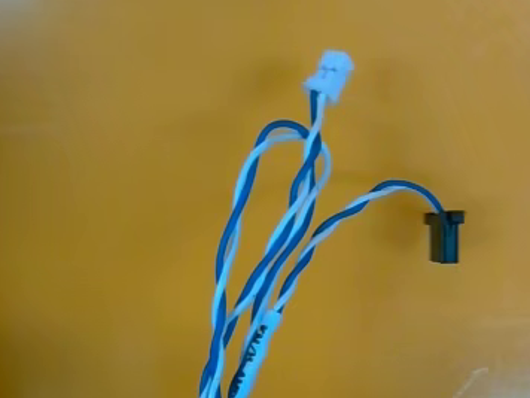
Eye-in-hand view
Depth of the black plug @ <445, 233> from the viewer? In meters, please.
The black plug @ <445, 233> sits about 0.123 m away.

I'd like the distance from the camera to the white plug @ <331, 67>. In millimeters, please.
Roughly 117 mm.

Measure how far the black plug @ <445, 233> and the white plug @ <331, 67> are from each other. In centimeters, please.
They're about 4.2 cm apart.

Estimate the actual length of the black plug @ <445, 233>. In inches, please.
Probably 0.4 in.

